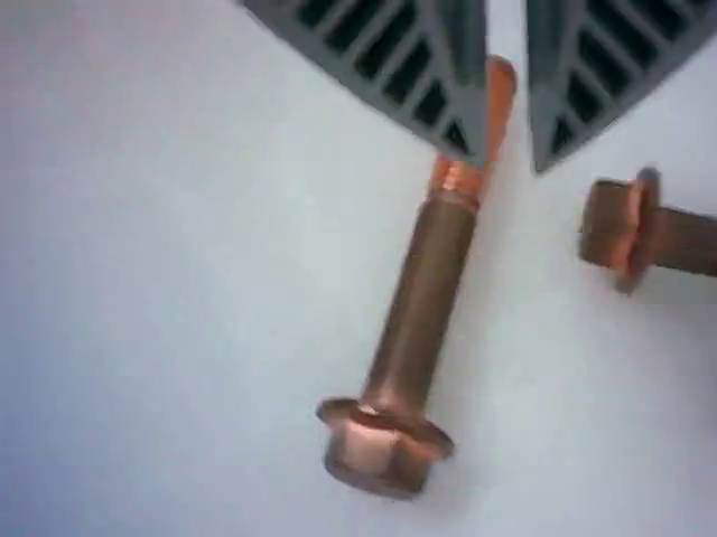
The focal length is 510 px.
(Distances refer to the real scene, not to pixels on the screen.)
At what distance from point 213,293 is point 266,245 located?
0.033ft

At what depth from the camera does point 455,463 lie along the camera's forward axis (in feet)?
0.21

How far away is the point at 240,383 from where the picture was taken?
6.6cm

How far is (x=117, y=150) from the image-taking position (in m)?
0.08

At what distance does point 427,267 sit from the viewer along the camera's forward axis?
62mm

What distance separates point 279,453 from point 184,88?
0.06 m

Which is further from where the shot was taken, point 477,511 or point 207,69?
point 207,69

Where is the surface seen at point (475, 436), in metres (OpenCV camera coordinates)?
(0.016, 0.022, 0.064)

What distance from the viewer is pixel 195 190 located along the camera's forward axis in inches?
3.03

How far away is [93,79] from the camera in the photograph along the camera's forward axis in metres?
0.08

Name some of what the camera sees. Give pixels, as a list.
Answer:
- copper bolt (420, 303)

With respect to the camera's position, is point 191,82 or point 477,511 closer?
point 477,511

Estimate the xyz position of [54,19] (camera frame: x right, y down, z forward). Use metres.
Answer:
(-0.050, -0.042, 0.087)

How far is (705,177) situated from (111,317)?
0.295ft

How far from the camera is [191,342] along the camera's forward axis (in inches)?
2.68

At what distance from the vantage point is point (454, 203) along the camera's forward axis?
0.07 meters

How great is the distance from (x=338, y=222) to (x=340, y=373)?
0.02 m
